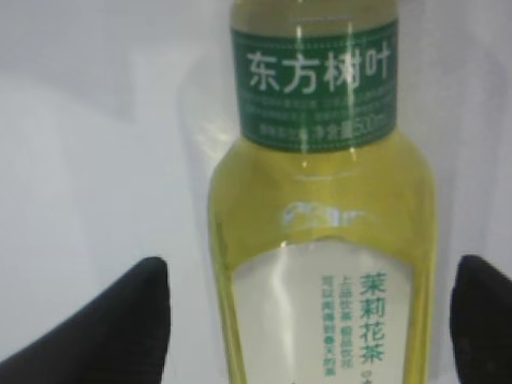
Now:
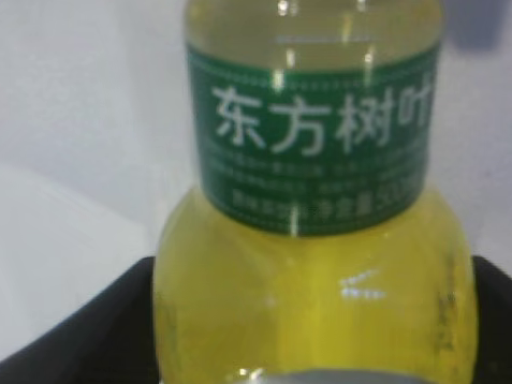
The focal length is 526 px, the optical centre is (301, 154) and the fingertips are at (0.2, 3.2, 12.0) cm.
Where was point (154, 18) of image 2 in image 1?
[208, 21]
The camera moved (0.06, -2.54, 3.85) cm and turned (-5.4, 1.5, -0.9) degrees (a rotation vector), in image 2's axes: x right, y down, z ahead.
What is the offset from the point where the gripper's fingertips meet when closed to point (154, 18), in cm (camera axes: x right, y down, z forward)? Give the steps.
In image 1: (208, 21)
Lens distortion: small
Corrected for the turn = (208, 21) rotated by (5.4, -1.5, 0.9) degrees = (193, -36)
Parallax in y = -36 - 18 = -54 px
Pixels from centre = -36 - 154 = -190 px
Depth = (focal length * move down - pixels from centre * move ahead) / parallax = (526 * (-2.54) - (-190) * 3.85) / (-54) = (-1336.04 - (-731.5)) / (-54) = -604.54 / (-54) = 11.2 cm
Right of the camera = (x - centre x) * depth / focal length = (154 - 301) * 11.2 / 526 = -3.1 cm
Down from the camera = (y - centre y) * depth / focal length = (18 - 154) * 11.2 / 526 = -2.9 cm
Offset = (right, down, depth) - fingertips = (-3.1, -2.9, 11.2) - (0.2, 3.2, 12.0) = (-3.3, -6.1, -0.8) cm
Between the fingers? no
